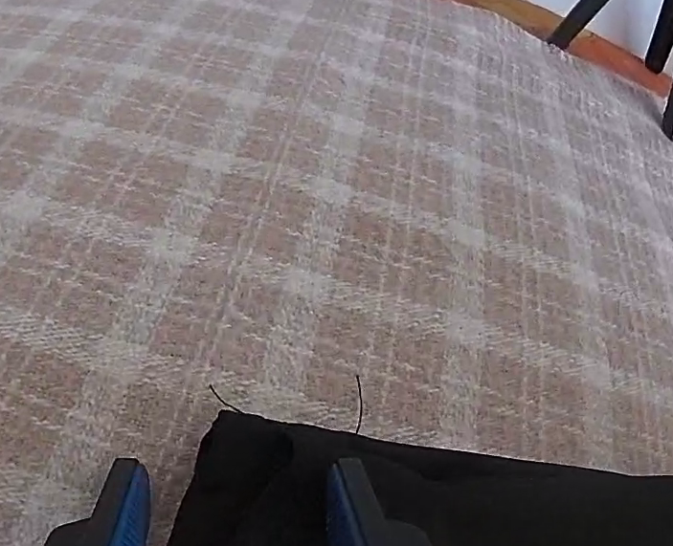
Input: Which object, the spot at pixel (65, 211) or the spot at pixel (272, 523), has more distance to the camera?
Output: I think the spot at pixel (65, 211).
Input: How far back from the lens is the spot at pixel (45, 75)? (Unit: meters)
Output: Roughly 0.200 m from the viewpoint.
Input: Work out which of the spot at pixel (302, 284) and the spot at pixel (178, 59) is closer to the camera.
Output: Looks like the spot at pixel (302, 284).
